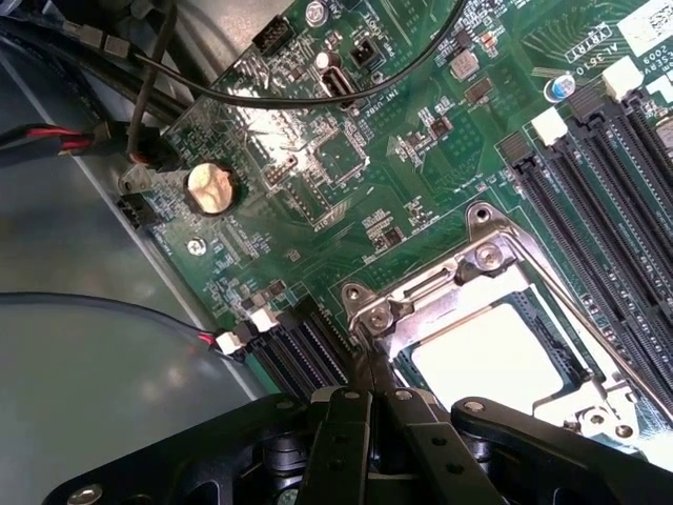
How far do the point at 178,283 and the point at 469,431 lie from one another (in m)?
0.14

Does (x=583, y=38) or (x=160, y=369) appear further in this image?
(x=160, y=369)

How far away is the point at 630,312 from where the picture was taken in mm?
136

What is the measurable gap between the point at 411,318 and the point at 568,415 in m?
0.07

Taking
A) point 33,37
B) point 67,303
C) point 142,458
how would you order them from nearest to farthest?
1. point 142,458
2. point 67,303
3. point 33,37

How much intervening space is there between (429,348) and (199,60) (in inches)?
5.93

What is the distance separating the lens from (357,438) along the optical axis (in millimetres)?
89

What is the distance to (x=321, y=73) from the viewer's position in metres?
0.13

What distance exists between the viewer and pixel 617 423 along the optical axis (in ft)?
0.49

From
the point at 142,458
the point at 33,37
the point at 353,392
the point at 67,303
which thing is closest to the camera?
the point at 142,458

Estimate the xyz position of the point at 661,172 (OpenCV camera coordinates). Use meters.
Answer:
(0.099, -0.026, 0.124)

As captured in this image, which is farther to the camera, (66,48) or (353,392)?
(66,48)

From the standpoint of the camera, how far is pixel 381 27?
5.39 inches

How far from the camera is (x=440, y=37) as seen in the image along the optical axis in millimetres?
119

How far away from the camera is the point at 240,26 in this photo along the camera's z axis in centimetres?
16.3

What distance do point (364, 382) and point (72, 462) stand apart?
0.285 feet

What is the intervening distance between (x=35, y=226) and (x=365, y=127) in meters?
0.12

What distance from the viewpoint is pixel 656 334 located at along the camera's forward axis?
136 mm

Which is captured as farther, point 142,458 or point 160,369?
point 160,369

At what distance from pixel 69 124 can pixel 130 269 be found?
72 millimetres

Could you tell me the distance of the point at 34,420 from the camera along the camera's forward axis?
114 millimetres

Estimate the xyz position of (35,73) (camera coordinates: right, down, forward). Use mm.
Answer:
(-131, -80, 178)

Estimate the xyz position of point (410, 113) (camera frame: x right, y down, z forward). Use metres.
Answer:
(0.026, -0.049, 0.142)
